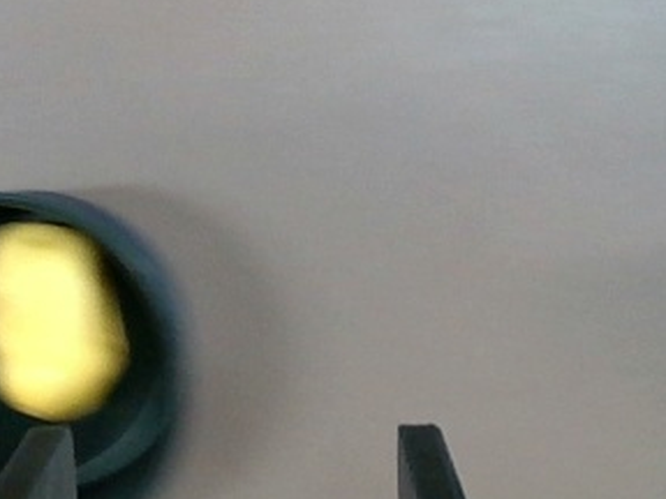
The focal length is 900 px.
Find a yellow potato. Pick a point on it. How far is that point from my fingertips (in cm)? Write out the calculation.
Where the fingertips would meet: pixel (233, 463), depth ≈ 16.4 cm
Yellow potato: pixel (47, 317), depth ≈ 41.8 cm
Ahead = object depth − fingertip depth = 41.8 − 16.4 = 25.4 cm
Right of the fingertips ≈ -10.4 cm
Down from the fingertips ≈ 2.5 cm
Total distance = √(ahead² + right² + down²) = √(25.4² + (-10.4)² + 2.5²) = 27.6 cm
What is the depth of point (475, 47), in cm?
46.0
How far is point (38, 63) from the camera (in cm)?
45.0
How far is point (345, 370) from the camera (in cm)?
45.8
